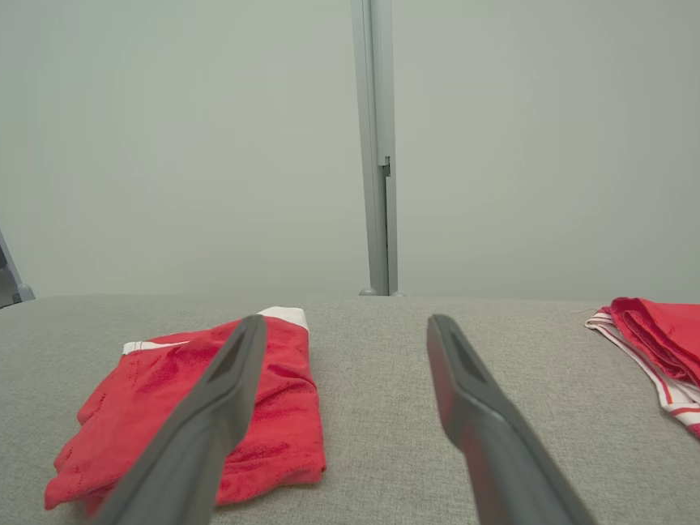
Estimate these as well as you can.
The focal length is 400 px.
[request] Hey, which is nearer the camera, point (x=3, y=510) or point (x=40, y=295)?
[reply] point (x=3, y=510)
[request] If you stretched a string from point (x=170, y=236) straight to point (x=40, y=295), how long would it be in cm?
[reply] 47.7
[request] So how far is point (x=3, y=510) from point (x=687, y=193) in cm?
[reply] 90.0
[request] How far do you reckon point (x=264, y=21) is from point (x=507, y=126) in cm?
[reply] 45.1
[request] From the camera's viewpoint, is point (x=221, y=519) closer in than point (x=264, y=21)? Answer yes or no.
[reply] Yes
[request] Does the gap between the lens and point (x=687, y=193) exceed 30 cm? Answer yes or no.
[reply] Yes
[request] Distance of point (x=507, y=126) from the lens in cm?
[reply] 67.1
